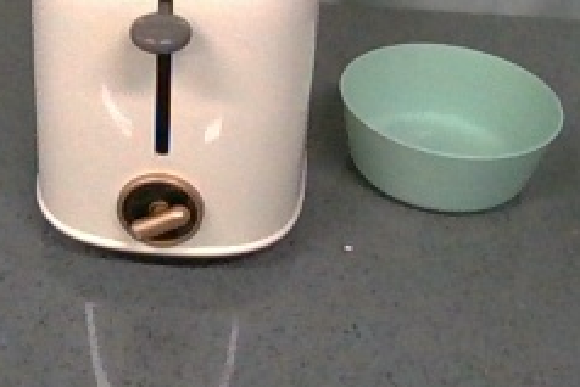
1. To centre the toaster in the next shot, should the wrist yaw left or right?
left
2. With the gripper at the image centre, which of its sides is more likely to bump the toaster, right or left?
left
